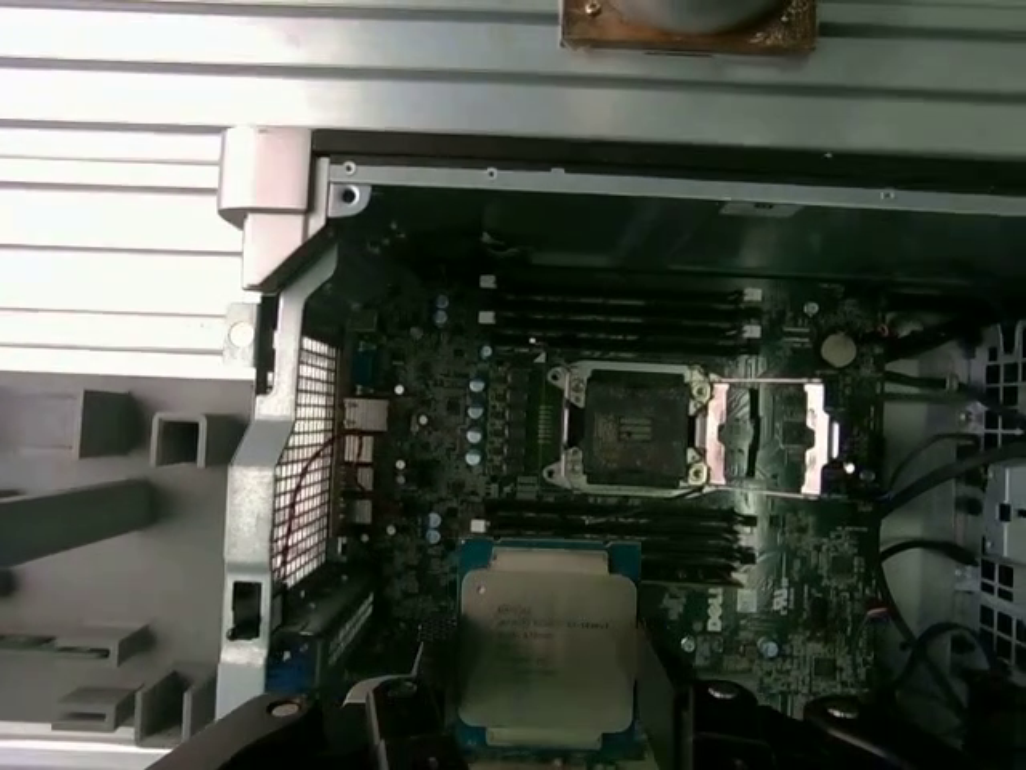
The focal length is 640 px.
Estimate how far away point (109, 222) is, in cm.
39.6
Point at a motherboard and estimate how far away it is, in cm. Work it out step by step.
Location: (690, 417)
Endpoints: (340, 468), (870, 502)
Size in pixels = sqrt((870 - 340)^2 + (502 - 468)^2) = 531 px
Real size: about 30.0 cm
Depth = focal length * real size / size in pixels = 640 * 30.0 / 531 = 36.2 cm
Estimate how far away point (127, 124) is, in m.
0.40
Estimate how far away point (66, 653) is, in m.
0.36
